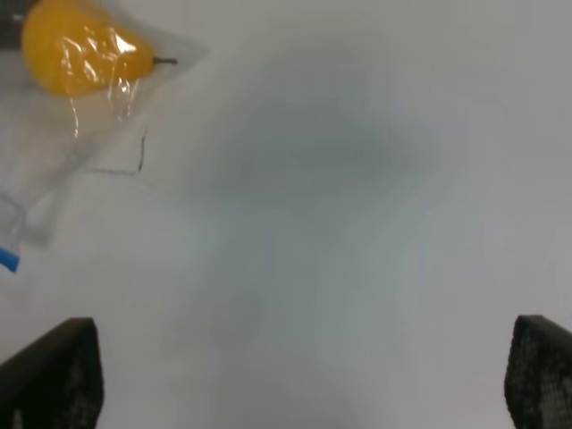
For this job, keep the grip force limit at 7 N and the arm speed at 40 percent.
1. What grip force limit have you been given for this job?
The grip force limit is 7 N.
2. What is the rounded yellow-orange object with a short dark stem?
It looks like a yellow pear, possibly a toy one.
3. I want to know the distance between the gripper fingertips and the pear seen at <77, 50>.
about 0.368 m
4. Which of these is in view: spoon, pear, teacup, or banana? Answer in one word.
Pear
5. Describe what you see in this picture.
A yellow pear-like object sits with clear plastic at the upper left of a mostly empty pale surface, with dark gripper fingers at the two lower corners.
